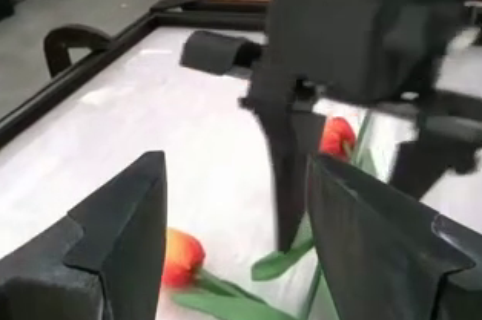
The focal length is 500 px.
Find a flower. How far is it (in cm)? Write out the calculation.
Location: (183, 248)
Edge pixels: (181, 286), (186, 233)
Size in pixels = √((186 - 181)² + (286 - 233)²) = 53 px
Real size ≈ 3.1 cm
Depth = focal length · real size / size in pixels = 500 · 3.1 / 53 = 29.2 cm
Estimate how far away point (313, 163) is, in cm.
10.3
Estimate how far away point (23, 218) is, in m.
0.385
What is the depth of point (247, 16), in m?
0.657
